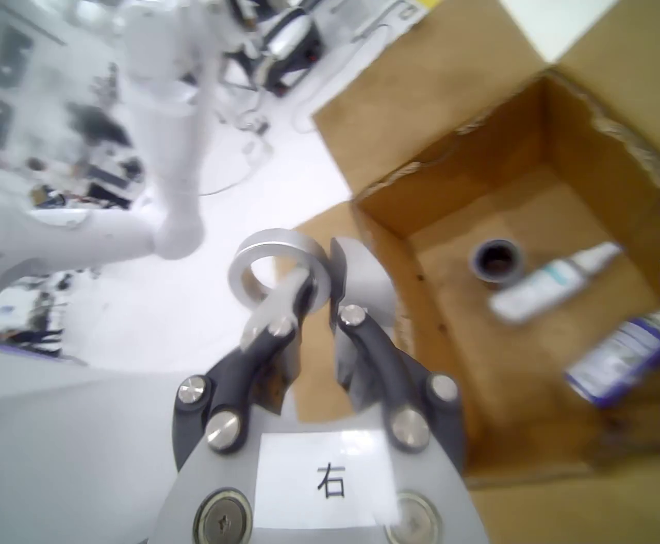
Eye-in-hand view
nearest to cam (the point at (x=327, y=73)|the point at (x=531, y=486)):
point at (x=531, y=486)
depth to the point at (x=532, y=158) (centimeters):
30.4
lens-to-point at (x=544, y=202) distance (centimeters):
30.7
the point at (x=69, y=279) z-depth (centimeters):
450.1
the point at (x=377, y=39) range from camera (centimeters):
179.0
depth at the point at (x=419, y=177) (centimeters):
29.8
Distance (the point at (x=544, y=202), the point at (x=377, y=39)) (centimeters):
220.6
